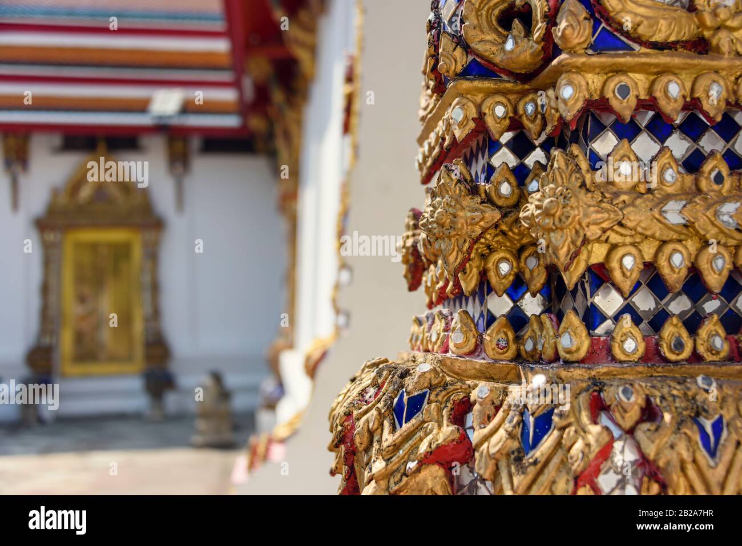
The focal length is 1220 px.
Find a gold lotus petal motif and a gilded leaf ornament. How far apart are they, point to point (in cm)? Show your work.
Gold lotus petal motif: at (573, 338), depth ~ 163.0 cm
Gilded leaf ornament: at (566, 211), depth ~ 159.4 cm
Gap across the image ~ 16.8 cm
Depth gap = 163.0 - 159.4 = 3.6 cm
Straight-line distance = sqrt(gap across the image**2 + depth gap**2) = sqrt(16.8**2 + 3.6**2) = 17.2 cm
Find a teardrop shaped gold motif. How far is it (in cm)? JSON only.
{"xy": [624, 267], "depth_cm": 162.3}
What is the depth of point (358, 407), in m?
1.814
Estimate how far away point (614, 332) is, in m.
1.628
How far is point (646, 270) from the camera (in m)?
1.655
